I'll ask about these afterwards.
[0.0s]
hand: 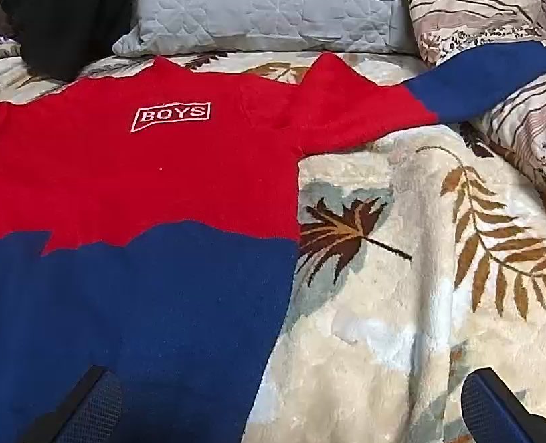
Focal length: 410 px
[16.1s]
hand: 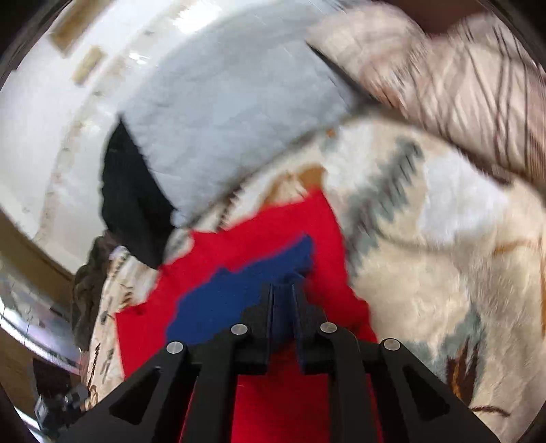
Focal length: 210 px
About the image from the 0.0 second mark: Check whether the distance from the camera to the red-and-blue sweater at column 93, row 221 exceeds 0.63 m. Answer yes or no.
No.
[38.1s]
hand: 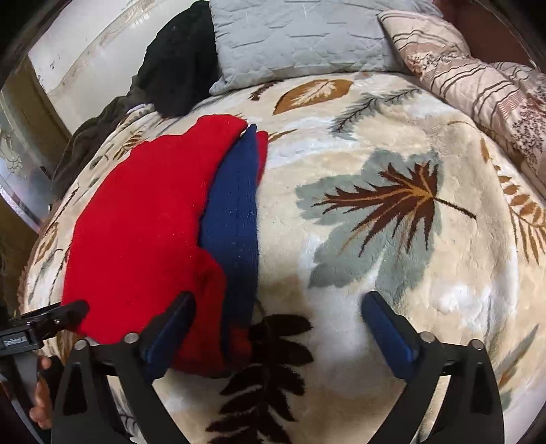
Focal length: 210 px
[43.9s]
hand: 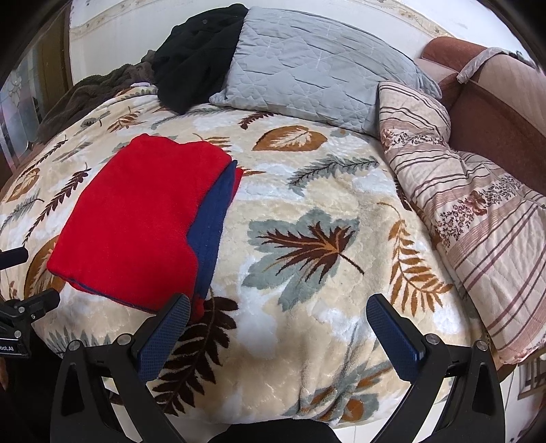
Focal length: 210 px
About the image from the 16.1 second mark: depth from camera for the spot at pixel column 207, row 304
Somewhere near 0.210 m.
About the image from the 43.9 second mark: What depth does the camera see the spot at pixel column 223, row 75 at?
It's roughly 0.443 m from the lens.
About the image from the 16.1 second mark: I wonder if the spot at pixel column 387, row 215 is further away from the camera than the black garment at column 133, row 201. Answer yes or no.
No.
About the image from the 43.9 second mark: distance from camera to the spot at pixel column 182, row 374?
Its depth is about 0.146 m.
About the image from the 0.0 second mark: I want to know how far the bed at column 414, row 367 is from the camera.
Roughly 0.201 m.
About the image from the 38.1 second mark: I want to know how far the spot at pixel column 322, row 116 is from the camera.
About 0.243 m from the camera.
